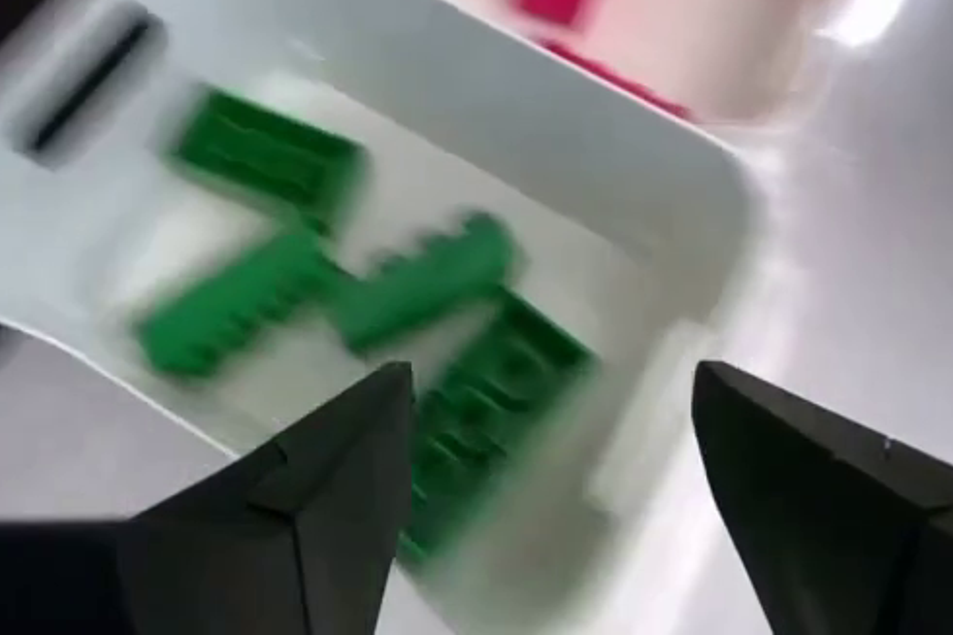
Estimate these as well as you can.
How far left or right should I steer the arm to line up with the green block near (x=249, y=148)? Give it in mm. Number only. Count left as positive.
+95
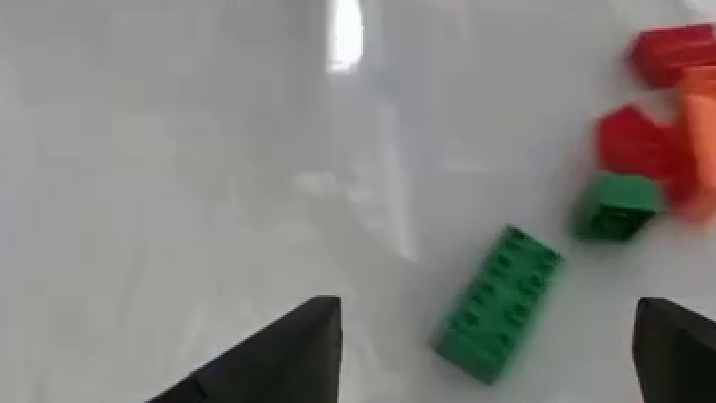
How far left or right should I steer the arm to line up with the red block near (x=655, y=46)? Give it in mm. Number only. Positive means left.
-126
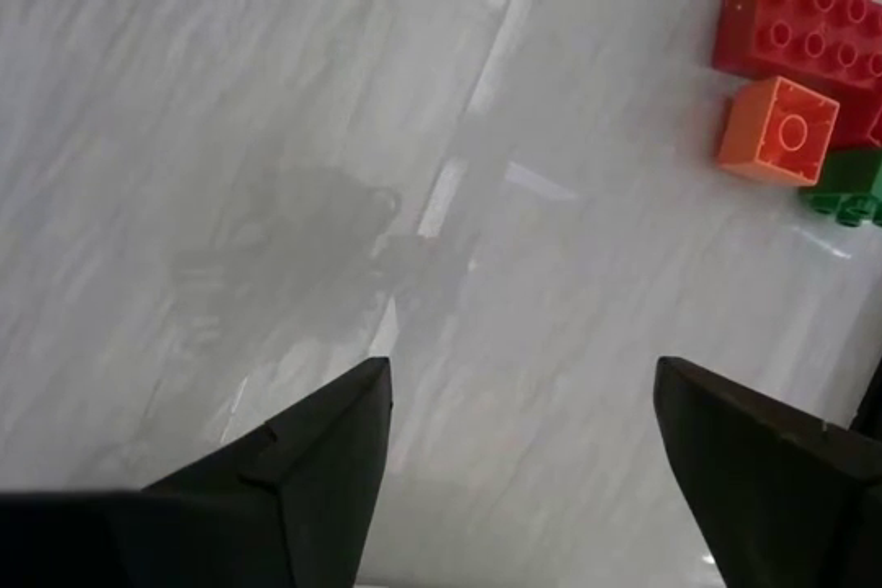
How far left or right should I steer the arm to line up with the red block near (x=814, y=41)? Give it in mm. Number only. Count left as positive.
-121
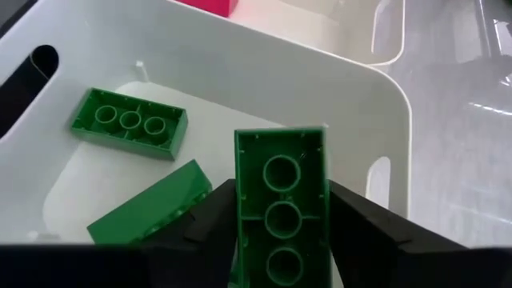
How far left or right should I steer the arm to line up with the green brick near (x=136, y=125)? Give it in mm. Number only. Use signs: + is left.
+88
